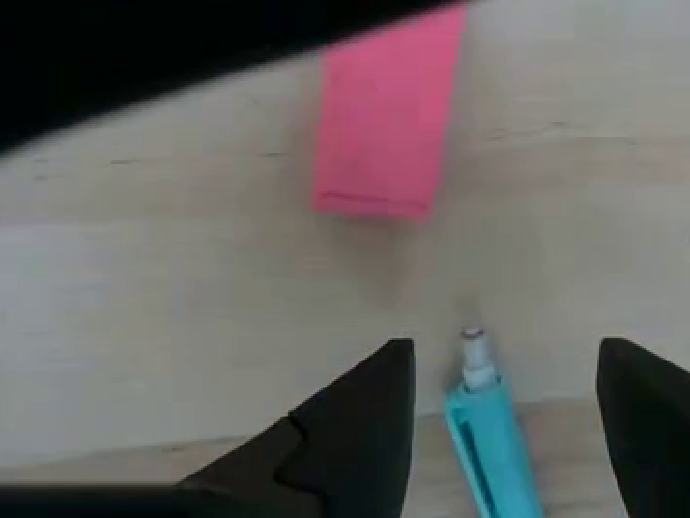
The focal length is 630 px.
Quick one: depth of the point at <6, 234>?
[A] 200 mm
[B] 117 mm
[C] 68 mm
[B] 117 mm
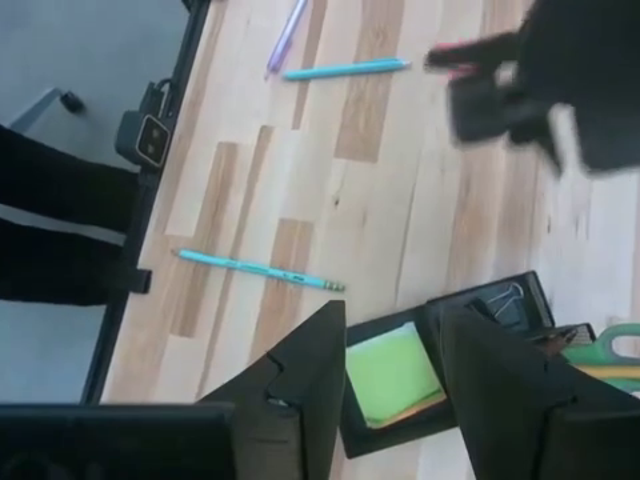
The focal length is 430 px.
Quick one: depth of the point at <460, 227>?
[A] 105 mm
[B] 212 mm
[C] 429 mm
[C] 429 mm
